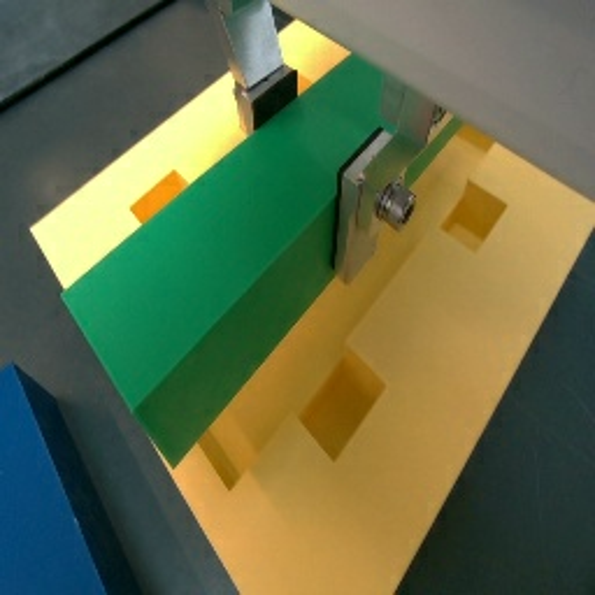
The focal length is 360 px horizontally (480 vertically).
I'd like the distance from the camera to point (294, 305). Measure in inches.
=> approx. 4.8 inches
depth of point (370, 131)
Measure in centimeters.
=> approx. 12.7 centimeters
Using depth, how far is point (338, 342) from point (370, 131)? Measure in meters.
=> approx. 0.075 meters
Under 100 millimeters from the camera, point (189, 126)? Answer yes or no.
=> no
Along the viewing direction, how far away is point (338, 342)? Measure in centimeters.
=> approx. 17.1 centimeters
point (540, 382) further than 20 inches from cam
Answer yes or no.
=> no
